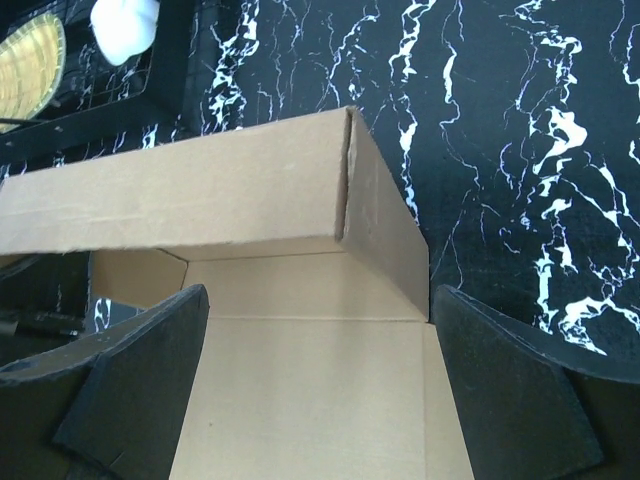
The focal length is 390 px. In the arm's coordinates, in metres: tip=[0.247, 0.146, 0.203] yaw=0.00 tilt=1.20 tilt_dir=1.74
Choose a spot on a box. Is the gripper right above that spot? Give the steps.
Box: pixel (321, 384)
Spot straight below the gripper: (415, 330)
Offset right in the image ≈ -0.082 m
Offset up in the image ≈ -0.042 m
Image right, in the arm's axes = (cos(yaw), sin(yaw)) = (cos(0.00), sin(0.00)) = (1.000, 0.000)
Image up, in the arm's axes = (-sin(yaw), cos(yaw)) = (0.000, 1.000)
Move = offset right · image right + offset up · image up = -0.082 · (1.000, 0.000) + (-0.042) · (0.000, 1.000) = (-0.082, -0.042) m
Target = tip + move = (0.247, 0.146) + (-0.082, -0.042) = (0.165, 0.104) m
Distance to move = √((-0.082)² + (-0.042)²) = 0.092 m
Lined up (within 0.02 m)? 0.092 ≥ 0.02, so no
